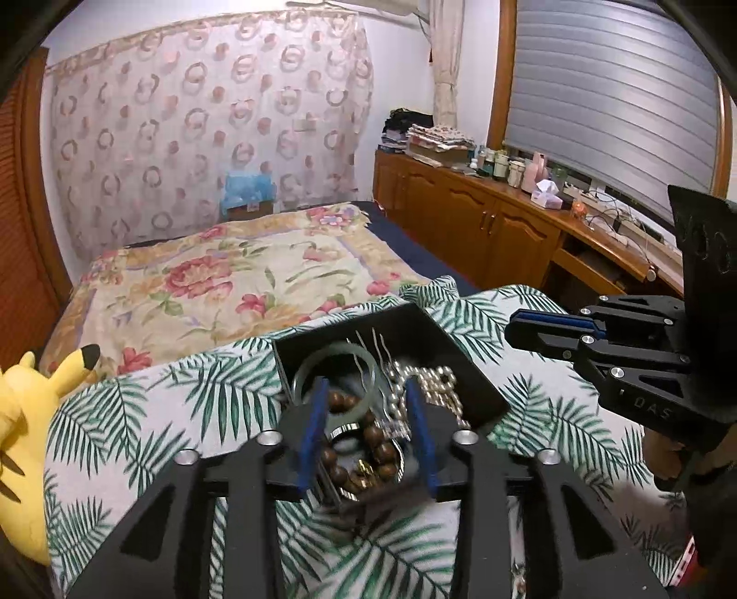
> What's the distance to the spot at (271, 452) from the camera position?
approximately 0.072 metres
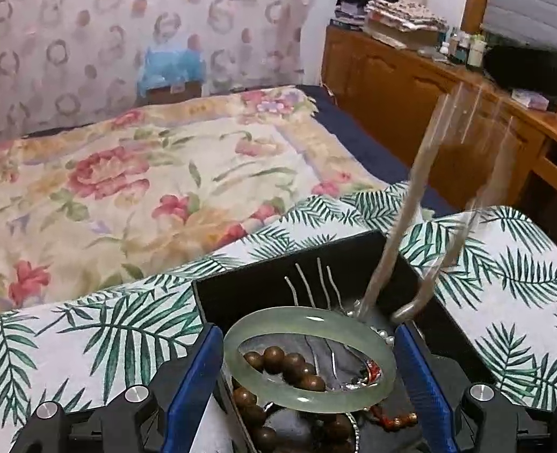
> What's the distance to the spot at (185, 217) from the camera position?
approximately 0.725 metres
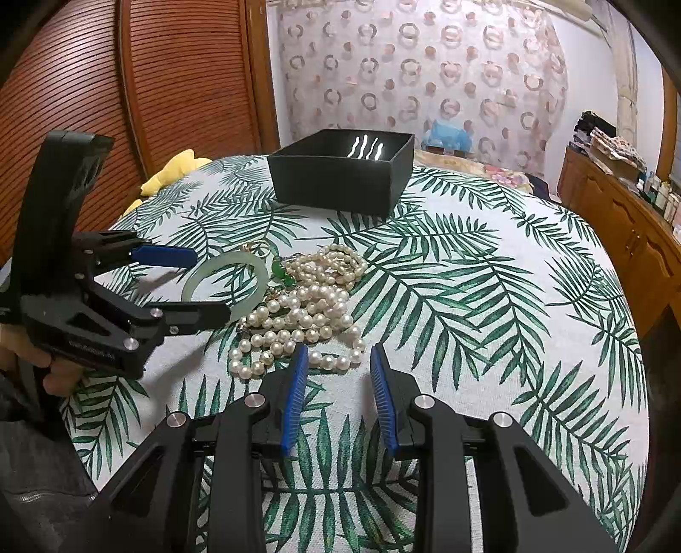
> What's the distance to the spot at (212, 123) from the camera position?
approximately 0.950 metres
